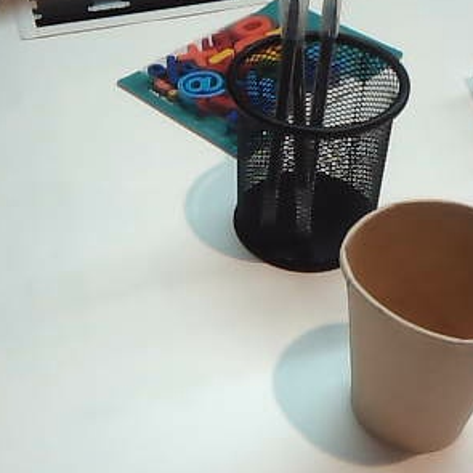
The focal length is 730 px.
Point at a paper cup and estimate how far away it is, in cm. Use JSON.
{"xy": [449, 284], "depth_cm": 32.0}
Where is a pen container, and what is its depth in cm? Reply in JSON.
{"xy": [310, 148], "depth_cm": 33.7}
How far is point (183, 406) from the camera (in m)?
0.336
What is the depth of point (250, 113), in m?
0.339
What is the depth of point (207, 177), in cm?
45.4
